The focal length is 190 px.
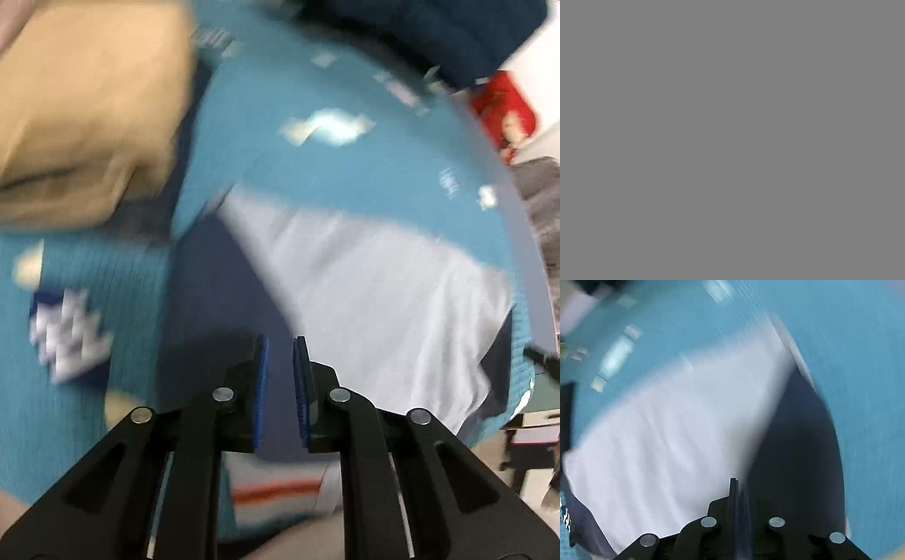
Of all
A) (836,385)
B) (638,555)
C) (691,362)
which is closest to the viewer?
(638,555)

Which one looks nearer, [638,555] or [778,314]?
[638,555]

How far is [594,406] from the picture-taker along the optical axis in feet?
1.104

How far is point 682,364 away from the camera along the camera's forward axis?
0.896 feet

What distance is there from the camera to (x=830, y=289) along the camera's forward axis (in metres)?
0.241

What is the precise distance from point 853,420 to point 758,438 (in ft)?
0.346

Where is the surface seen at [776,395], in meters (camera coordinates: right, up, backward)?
(0.049, 0.028, -0.212)

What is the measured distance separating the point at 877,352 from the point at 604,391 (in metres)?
0.471

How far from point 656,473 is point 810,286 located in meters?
0.376

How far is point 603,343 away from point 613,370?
165mm

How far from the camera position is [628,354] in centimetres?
34.2

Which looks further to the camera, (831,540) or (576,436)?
(576,436)

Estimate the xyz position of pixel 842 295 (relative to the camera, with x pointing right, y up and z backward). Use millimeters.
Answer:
(175, 208, -230)

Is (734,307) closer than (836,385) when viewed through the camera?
No

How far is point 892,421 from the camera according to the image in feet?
0.528

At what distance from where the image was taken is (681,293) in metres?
0.359

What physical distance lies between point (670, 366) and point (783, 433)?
0.200m

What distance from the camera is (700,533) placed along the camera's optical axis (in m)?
0.068

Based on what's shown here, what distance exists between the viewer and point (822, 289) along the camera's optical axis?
244 mm

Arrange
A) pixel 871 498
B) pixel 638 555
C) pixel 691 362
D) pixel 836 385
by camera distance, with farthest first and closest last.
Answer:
pixel 691 362 → pixel 836 385 → pixel 871 498 → pixel 638 555

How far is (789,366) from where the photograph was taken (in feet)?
0.716

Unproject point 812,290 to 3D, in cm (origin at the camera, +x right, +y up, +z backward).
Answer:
(12.9, 21.9, -24.9)

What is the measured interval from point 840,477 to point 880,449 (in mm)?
55
